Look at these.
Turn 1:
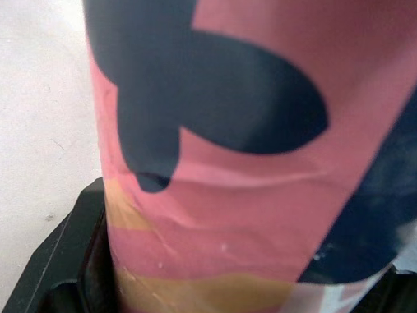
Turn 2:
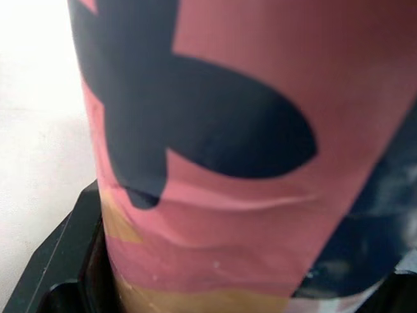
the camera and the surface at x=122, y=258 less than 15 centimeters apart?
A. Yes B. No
A
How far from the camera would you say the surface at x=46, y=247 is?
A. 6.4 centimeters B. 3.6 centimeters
A
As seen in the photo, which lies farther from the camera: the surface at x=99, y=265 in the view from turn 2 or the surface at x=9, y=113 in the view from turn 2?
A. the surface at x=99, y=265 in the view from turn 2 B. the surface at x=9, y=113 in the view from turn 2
B
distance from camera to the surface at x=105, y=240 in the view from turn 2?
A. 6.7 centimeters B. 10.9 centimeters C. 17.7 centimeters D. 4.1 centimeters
A
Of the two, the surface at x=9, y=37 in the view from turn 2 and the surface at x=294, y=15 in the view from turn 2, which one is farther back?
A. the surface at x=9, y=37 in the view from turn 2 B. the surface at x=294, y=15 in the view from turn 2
A
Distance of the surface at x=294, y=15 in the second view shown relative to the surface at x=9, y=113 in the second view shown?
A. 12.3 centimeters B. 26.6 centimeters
A
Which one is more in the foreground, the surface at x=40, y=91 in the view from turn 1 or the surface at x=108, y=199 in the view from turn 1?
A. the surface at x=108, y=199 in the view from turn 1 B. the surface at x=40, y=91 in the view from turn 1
A
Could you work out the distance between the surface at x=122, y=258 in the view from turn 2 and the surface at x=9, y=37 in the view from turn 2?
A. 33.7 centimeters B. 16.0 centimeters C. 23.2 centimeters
B
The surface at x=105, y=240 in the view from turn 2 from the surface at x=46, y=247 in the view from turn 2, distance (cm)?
1.2 centimeters
